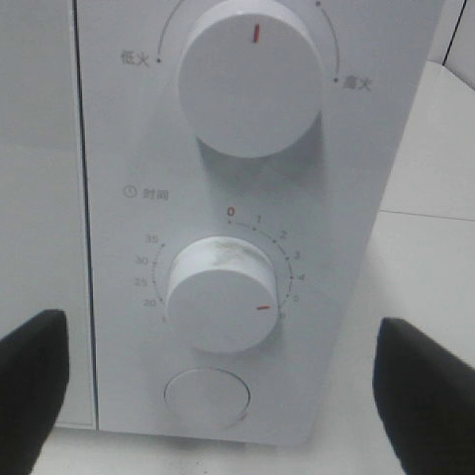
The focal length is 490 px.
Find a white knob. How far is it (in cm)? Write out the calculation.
Location: (222, 301)
Opposite edges: (222, 237), (222, 352)
Size in pixels = 352 - 237 = 115 px
Real size: about 3.9 cm
Distance = focal length * real size / size in pixels = 490 * 3.9 / 115 = 16.6 cm
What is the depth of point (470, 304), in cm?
34.6
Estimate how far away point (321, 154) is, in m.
0.147
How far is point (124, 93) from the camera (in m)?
0.138
